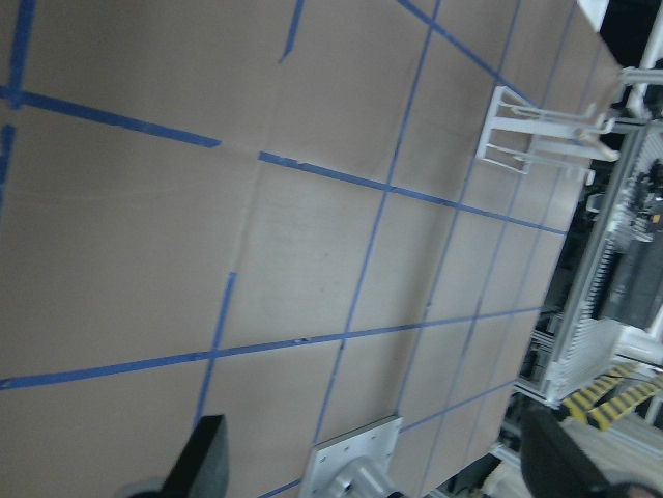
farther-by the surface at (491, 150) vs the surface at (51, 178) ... 21.6 inches.
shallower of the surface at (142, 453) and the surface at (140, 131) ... The surface at (140, 131).
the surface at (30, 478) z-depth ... 17.6 inches.
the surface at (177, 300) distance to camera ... 20.2 inches.
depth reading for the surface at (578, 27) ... 42.7 inches.
